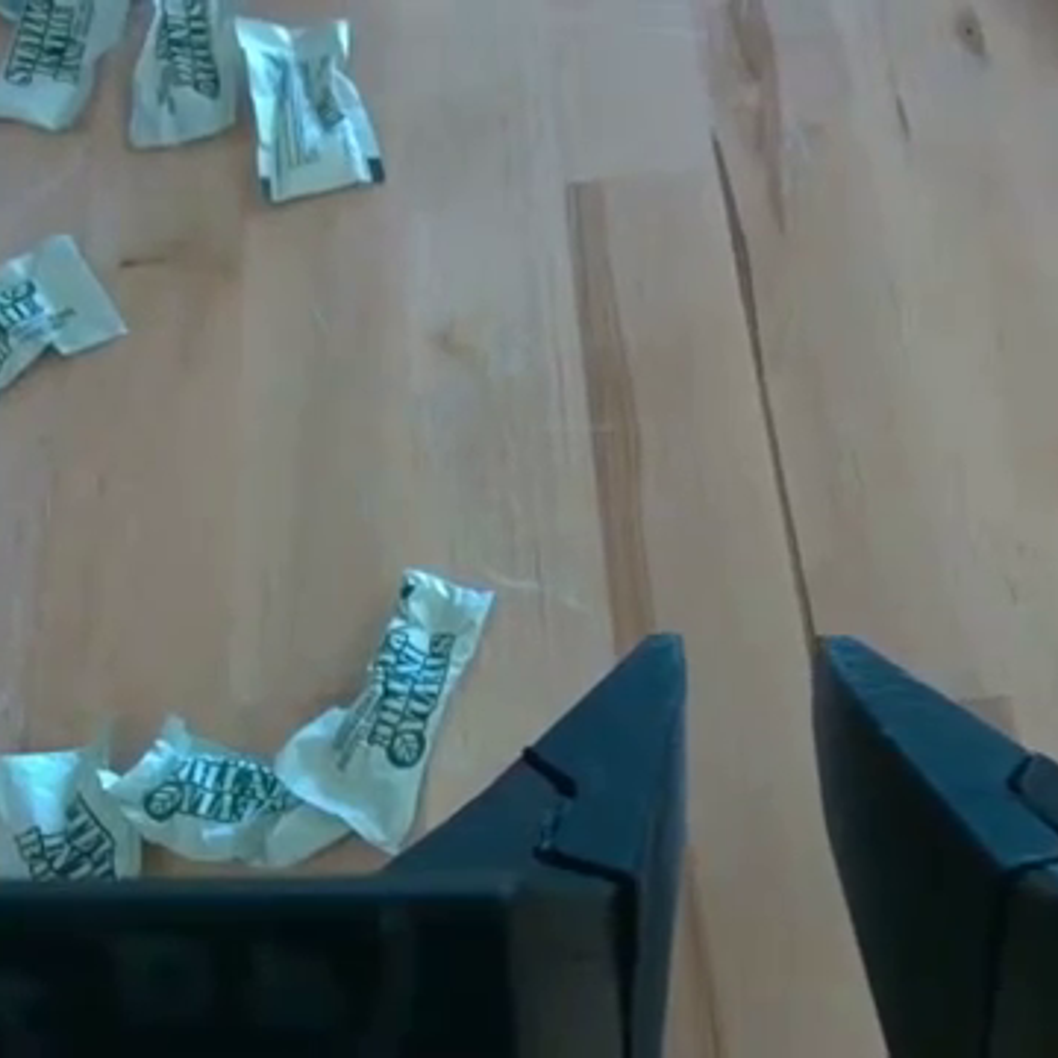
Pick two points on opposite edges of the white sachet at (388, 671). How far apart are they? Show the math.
Real size ≈ 5.5 cm
Edge pixels: (336, 817), (424, 573)
Size in the image = √((424 − 336)² + (817 − 573)²) = 259 px
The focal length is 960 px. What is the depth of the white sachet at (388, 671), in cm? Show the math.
Distance from the camera = focal length × real size / size in the image = 960 × 5.5 / 259 = 20.4 cm
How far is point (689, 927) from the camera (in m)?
0.20
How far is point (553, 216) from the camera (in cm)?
26.1
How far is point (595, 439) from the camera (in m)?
0.24
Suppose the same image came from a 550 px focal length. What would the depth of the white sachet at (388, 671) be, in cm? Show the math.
Distance from the camera = focal length × real size / size in the image = 550 × 5.5 / 259 = 11.7 cm
